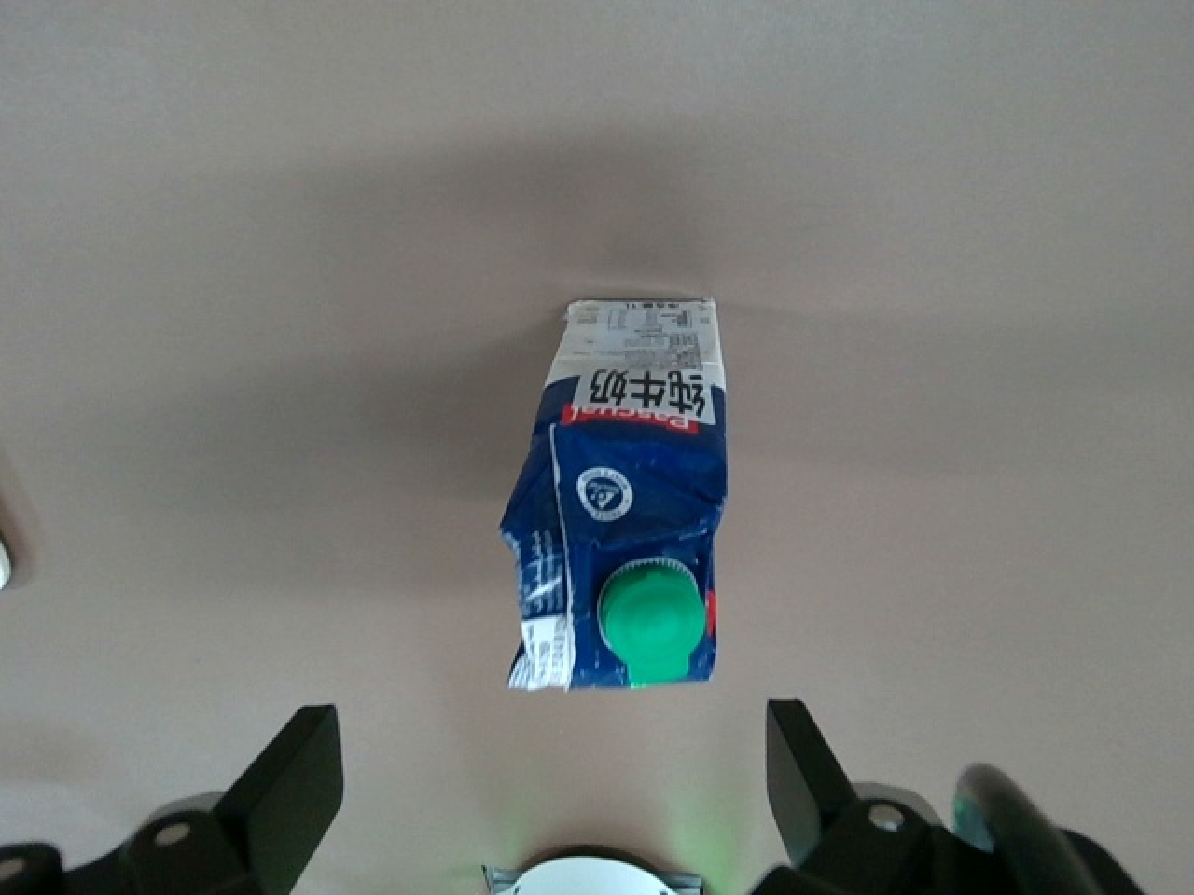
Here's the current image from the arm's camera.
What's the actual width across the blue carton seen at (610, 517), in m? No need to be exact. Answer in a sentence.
The real-world width of the blue carton seen at (610, 517) is close to 0.06 m.
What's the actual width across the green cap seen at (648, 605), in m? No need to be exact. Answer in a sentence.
The real-world width of the green cap seen at (648, 605) is close to 0.03 m.
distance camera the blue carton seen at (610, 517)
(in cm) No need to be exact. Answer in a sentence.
From the lens, the blue carton seen at (610, 517) is about 21 cm away.
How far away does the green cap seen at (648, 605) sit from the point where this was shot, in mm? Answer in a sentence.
The distance between the lens and the green cap seen at (648, 605) is 212 mm.
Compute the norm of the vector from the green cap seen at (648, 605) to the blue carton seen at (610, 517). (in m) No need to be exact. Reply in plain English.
Straight-line distance, the green cap seen at (648, 605) to the blue carton seen at (610, 517): 0.03 m.
